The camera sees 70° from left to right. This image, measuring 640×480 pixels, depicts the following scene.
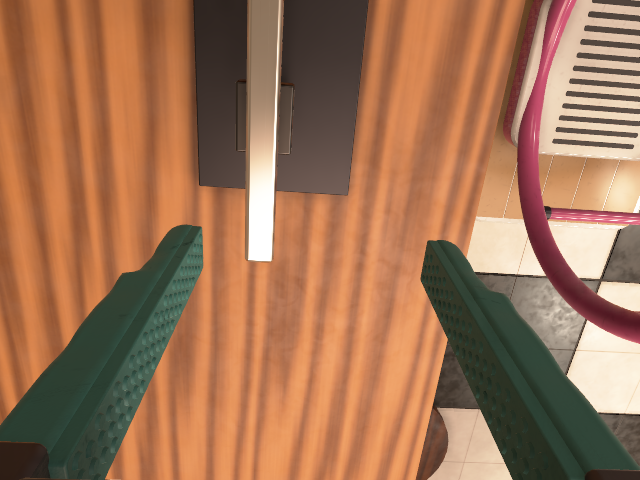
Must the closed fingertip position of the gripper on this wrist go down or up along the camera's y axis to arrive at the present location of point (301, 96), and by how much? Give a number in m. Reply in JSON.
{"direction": "up", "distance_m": 0.173}

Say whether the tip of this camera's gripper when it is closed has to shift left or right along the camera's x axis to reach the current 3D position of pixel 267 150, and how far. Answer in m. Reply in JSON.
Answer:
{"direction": "left", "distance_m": 0.039}

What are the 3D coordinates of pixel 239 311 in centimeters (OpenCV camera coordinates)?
(-11.9, 10.6, 67.3)

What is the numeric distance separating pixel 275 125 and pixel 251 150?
27mm

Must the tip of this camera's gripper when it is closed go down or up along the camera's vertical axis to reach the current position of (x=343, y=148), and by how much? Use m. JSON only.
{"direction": "up", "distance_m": 0.118}

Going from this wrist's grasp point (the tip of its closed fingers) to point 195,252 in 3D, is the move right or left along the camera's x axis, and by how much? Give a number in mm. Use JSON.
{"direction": "left", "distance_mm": 40}

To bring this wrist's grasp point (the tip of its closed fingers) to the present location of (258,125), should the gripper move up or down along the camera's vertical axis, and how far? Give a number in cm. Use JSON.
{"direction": "up", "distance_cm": 9.2}

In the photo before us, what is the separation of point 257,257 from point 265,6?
19.3 centimetres

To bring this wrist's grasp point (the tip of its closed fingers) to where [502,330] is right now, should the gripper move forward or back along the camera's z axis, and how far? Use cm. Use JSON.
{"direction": "back", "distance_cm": 5.5}

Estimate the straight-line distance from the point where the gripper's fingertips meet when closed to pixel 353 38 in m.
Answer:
0.415

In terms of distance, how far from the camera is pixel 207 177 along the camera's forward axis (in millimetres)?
571

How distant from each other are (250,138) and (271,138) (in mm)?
16

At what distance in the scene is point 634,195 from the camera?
4.153 ft

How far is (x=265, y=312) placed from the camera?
2.214 ft

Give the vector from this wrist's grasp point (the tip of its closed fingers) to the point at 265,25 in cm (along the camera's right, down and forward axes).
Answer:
(-3.6, -15.5, 15.1)

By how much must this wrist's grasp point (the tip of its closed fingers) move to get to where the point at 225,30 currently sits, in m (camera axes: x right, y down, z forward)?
(-0.103, -0.237, 0.336)

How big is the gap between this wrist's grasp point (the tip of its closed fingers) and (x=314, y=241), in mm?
462

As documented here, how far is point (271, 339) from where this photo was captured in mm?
695

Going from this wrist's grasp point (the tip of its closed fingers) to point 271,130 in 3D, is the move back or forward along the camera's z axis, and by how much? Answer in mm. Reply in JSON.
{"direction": "forward", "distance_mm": 180}

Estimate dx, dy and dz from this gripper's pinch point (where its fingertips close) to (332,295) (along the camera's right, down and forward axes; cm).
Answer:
(2.0, 7.6, 49.8)
